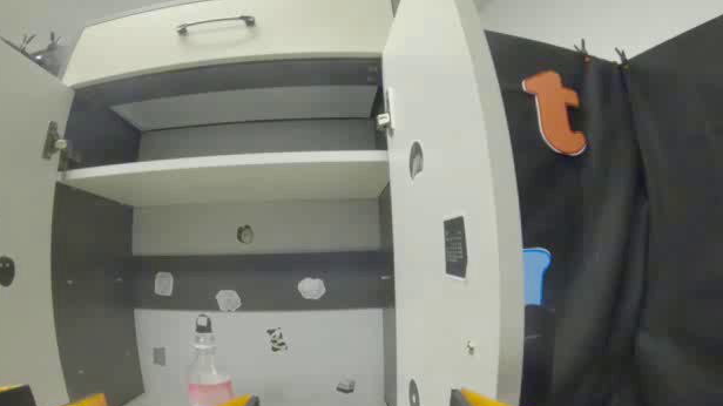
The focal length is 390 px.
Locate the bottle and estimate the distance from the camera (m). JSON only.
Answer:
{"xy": [207, 366], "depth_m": 0.434}

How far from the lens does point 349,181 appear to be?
1.856 feet

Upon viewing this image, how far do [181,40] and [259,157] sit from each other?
25.0 cm

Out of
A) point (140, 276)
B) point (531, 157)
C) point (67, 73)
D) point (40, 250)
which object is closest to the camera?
point (40, 250)

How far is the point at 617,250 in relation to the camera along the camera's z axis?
2.552ft

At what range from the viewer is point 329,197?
704 mm

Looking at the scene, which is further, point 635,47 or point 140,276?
point 635,47

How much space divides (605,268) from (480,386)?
78.8 cm

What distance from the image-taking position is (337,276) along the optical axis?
715 millimetres

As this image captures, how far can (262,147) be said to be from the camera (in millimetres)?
708

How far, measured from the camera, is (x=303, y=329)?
0.686m

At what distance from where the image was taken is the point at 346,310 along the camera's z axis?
706 millimetres

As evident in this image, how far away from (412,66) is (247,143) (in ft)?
1.510

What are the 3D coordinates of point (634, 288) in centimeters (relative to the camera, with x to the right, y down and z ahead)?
(71.8, 22.7, 77.3)

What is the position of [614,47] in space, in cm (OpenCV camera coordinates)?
(83.6, -61.7, 95.0)

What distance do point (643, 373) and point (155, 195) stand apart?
124.1 centimetres

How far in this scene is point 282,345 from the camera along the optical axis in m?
0.673

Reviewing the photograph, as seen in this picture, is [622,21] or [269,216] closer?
[269,216]
